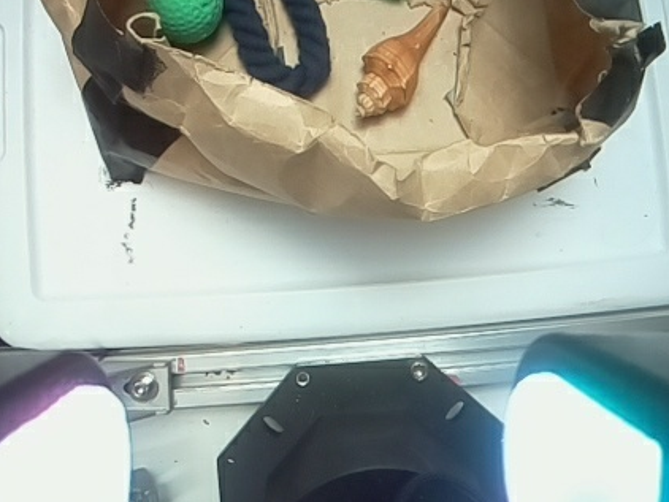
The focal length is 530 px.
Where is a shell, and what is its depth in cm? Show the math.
Location: (387, 84)
Edges: (372, 46), (419, 66)
Span in the image = √((419 − 372)² + (66 − 46)²) = 51 px
Actual span ≈ 2.7 cm
Distance = focal length × actual span ÷ span in the image = 530 × 2.7 ÷ 51 = 28.1 cm
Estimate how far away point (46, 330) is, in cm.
28.8
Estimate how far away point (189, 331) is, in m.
0.286
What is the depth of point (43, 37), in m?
0.301
